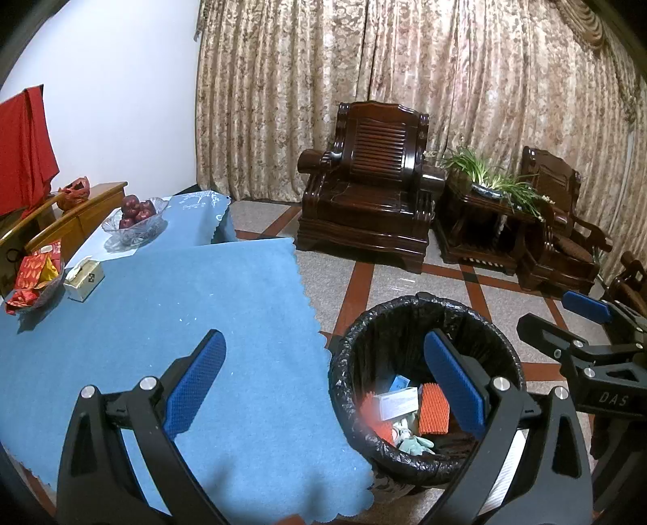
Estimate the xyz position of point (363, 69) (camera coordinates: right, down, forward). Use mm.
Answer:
(298, -1565, 1512)

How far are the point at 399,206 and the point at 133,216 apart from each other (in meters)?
1.34

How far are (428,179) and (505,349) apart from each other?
104.0 centimetres

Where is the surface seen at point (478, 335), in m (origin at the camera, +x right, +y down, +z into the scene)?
(0.304, 0.140, 0.417)

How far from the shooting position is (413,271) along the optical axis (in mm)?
1466

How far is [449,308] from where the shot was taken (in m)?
0.45

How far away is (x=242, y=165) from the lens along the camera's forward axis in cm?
224.3

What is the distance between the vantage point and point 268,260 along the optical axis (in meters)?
0.59

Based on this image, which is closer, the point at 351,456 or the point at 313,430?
the point at 351,456

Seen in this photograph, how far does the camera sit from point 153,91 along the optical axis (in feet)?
4.54

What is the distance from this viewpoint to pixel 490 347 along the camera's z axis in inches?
15.49

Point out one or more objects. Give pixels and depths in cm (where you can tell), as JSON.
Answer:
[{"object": "black liner", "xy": [344, 364], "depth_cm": 34.3}, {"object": "plant stand", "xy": [484, 210]}, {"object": "blue-clothed table", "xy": [202, 307], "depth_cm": 45.6}, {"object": "white box", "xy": [396, 404], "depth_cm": 44.9}, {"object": "tissue box", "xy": [85, 279]}]

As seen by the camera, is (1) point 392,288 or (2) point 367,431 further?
(1) point 392,288

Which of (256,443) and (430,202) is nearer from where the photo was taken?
(256,443)

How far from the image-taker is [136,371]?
30.8cm

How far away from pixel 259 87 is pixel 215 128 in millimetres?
630

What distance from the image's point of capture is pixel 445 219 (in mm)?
1696

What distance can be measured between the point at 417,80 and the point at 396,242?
1.40 m
